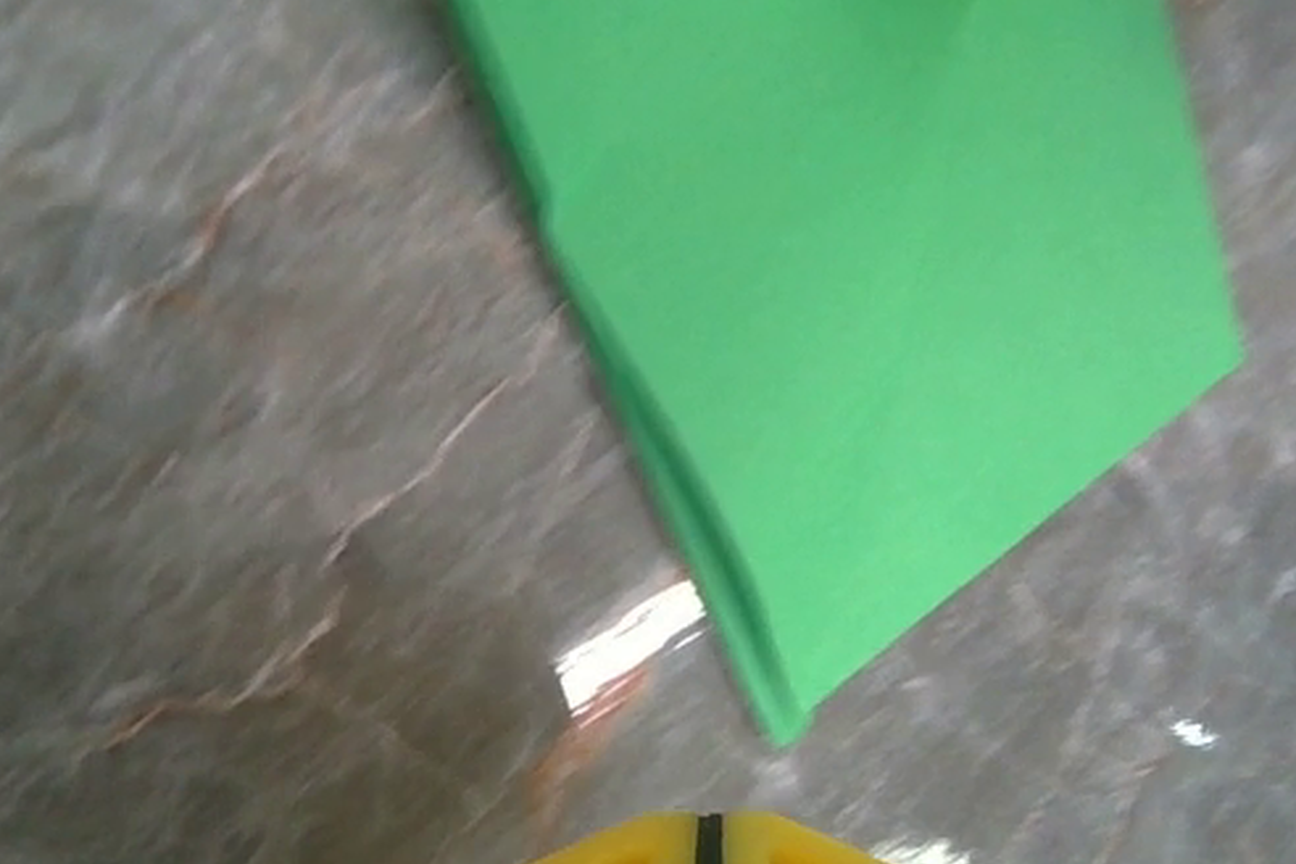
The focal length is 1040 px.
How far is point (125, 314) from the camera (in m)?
0.081
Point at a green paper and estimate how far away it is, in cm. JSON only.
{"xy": [867, 188], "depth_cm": 11.5}
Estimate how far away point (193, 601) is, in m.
0.086
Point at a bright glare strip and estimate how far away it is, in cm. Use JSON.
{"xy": [657, 622], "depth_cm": 10.8}
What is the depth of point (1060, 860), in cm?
14.6
